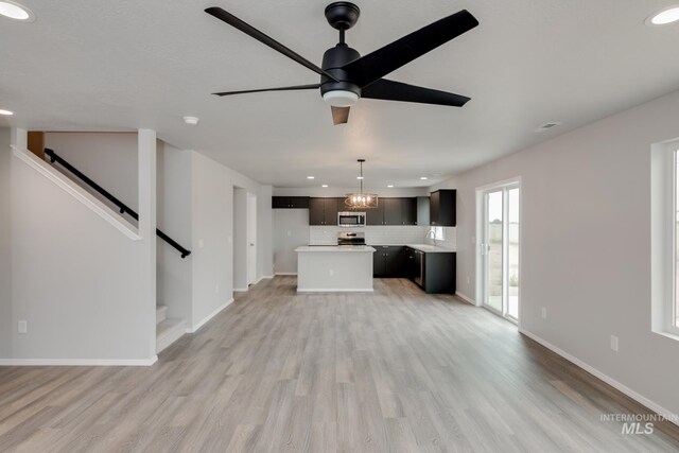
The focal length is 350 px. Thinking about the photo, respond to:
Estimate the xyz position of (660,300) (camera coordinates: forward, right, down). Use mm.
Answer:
(2779, 2552, 591)

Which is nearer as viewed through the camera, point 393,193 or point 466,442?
point 466,442

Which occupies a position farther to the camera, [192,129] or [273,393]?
[192,129]

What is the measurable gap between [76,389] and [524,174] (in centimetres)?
543

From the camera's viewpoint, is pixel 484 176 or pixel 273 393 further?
pixel 484 176

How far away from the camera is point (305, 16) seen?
5.29 ft

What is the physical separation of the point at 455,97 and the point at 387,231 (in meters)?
8.02

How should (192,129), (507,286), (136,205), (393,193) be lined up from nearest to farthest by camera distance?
1. (192,129)
2. (136,205)
3. (507,286)
4. (393,193)

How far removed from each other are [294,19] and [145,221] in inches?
112

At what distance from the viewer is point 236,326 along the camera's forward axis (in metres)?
4.89

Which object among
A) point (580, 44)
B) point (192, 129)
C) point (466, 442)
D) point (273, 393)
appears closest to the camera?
point (580, 44)

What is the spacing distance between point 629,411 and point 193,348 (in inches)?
163

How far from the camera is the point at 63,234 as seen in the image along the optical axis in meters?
3.61

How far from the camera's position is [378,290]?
7.52 meters

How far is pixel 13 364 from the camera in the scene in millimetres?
3588

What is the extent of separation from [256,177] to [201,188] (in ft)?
8.60

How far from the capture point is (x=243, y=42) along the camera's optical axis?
1.84 m

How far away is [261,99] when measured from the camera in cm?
269

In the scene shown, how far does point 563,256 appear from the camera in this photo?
3846 mm

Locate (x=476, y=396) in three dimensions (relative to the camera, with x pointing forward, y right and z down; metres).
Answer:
(2.92, 1.15, 1.42)

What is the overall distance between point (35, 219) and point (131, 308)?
52.6 inches

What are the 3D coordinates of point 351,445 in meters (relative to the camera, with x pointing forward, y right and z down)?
(2.28, 0.08, 1.42)

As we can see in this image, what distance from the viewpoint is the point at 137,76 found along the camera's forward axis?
230 centimetres
